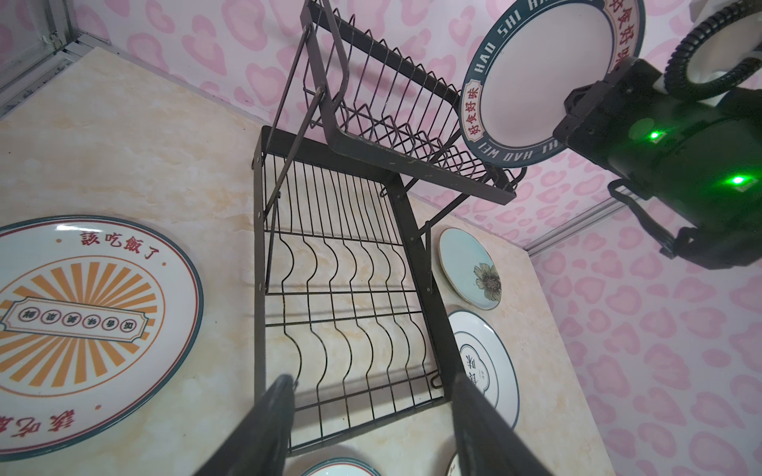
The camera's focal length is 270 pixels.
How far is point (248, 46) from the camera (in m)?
0.452
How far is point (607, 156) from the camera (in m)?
0.222
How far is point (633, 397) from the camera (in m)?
0.626
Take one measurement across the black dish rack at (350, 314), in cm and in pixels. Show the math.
Physical span: about 49.0 cm
Opposite edges: (298, 453), (420, 65)
Span in pixels = sqrt((420 - 298)^2 + (453 - 65)^2) = 407 px
